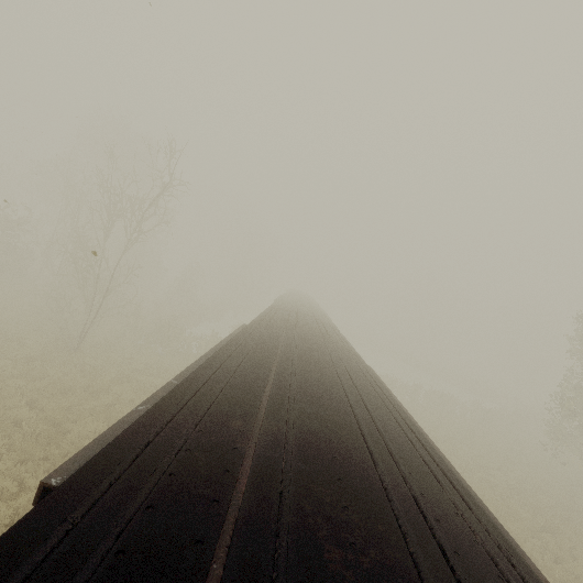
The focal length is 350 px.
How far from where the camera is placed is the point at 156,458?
2.61 meters

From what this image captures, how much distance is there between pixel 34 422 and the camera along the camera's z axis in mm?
11412

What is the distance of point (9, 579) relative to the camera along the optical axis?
5.06 feet

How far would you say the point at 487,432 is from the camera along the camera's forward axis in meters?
27.7

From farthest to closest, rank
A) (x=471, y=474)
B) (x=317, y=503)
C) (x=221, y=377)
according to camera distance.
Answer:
(x=471, y=474) → (x=221, y=377) → (x=317, y=503)

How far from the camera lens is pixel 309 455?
297 cm

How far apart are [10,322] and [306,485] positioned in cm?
2196

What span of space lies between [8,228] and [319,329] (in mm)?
24649

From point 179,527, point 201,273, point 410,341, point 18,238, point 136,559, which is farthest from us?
point 410,341

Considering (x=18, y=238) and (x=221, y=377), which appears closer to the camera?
(x=221, y=377)

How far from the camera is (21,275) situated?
27.6 meters

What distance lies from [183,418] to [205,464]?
2.69 ft

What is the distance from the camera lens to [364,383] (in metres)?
6.70

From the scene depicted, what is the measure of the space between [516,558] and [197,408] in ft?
10.0

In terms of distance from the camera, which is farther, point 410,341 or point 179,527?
point 410,341

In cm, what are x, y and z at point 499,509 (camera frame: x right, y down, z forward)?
(938, 979, 1538)

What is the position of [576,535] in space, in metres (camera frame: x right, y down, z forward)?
(12.61, 10.74, 14.91)

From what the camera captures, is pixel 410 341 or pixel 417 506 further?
pixel 410 341
